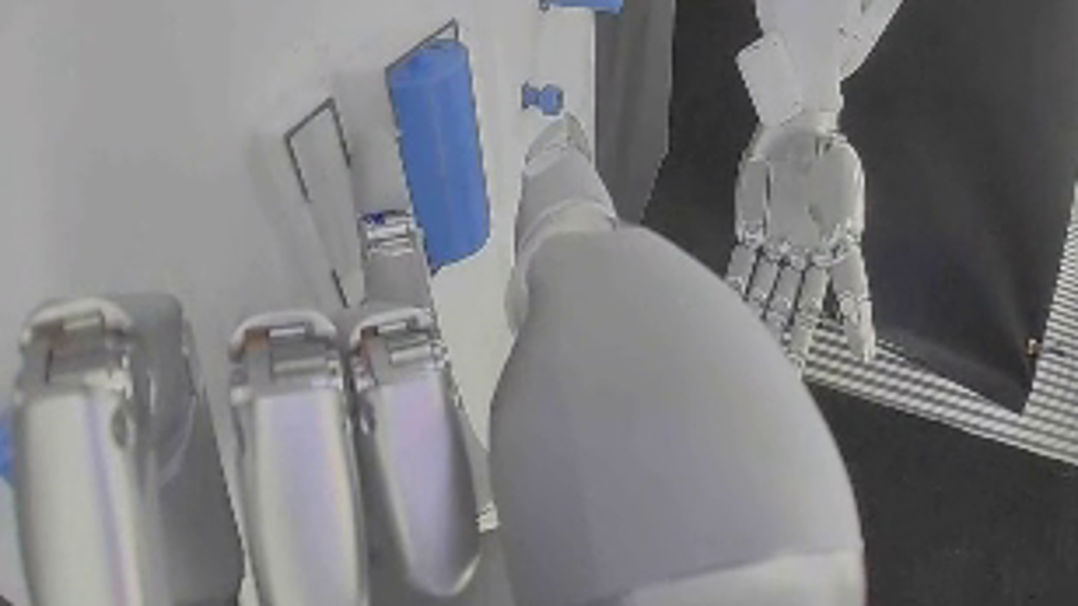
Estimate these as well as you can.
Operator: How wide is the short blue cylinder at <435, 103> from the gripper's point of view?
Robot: 2.6 centimeters.
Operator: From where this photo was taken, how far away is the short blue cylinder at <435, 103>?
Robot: 14.4 centimeters.
